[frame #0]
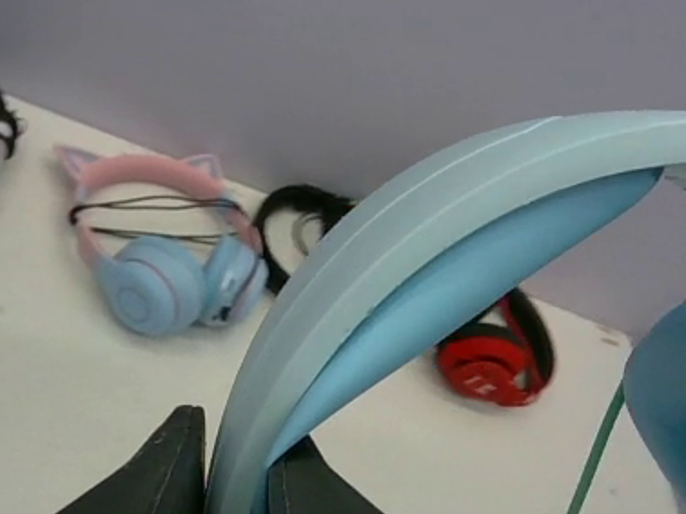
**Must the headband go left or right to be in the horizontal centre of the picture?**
Right.

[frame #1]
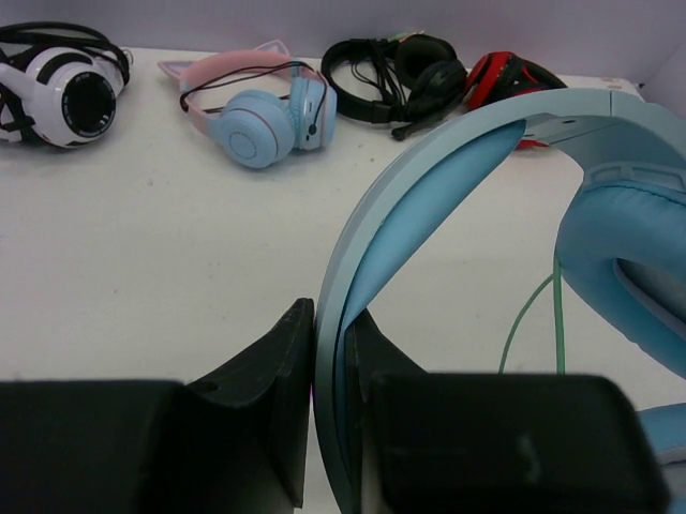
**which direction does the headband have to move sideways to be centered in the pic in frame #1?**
Left.

